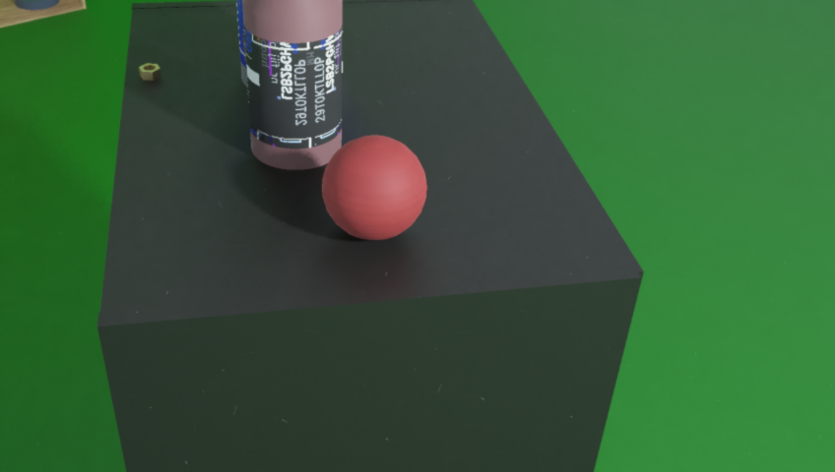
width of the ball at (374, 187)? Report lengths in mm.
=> Approx. 55 millimetres.
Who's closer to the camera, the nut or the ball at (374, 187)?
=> The ball.
